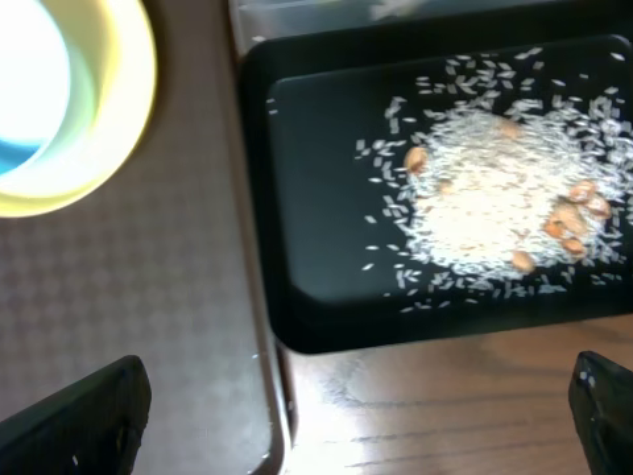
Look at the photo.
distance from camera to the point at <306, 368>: 11.7 in
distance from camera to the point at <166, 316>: 12.0 in
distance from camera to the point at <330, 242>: 11.4 in
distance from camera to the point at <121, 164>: 11.7 in
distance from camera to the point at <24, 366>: 12.4 in
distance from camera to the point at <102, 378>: 3.4 in
